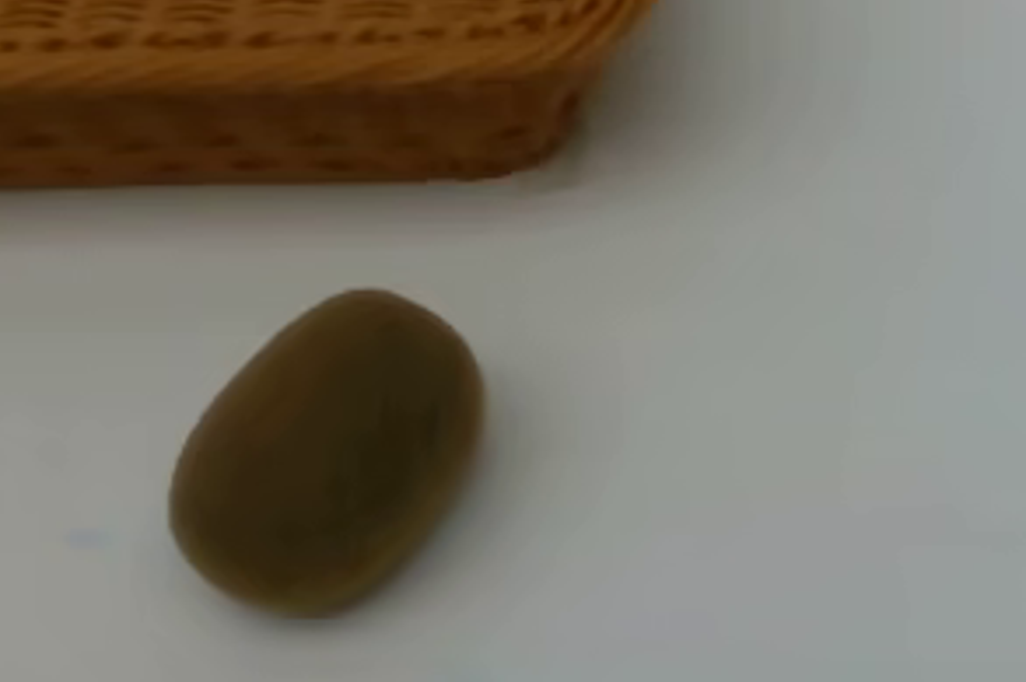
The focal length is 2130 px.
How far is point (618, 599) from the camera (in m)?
0.462
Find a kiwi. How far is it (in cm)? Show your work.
Position in the image: (330, 452)
Endpoints: (209, 583), (456, 335)
Apparent size = sqrt((456 - 209)**2 + (583 - 335)**2) = 350 px
Physical size ~ 7.8 cm
Distance from the camera = focal length * physical size / apparent size = 2130 * 7.8 / 350 = 47.5 cm
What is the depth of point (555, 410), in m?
0.500
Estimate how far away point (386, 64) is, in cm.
50.3
